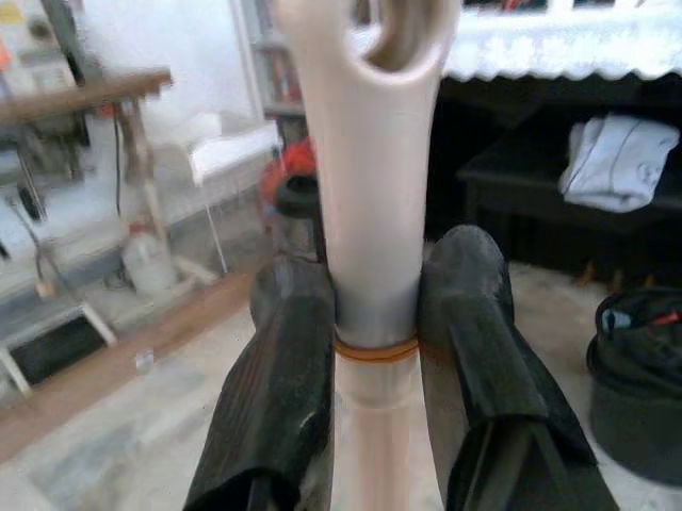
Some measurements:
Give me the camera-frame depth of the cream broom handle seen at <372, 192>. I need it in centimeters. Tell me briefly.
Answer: Close to 7.6 cm.
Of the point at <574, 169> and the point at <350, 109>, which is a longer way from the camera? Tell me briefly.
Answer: The point at <574, 169>, by depth.
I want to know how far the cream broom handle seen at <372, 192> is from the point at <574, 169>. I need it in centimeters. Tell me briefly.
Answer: ~91.4 cm
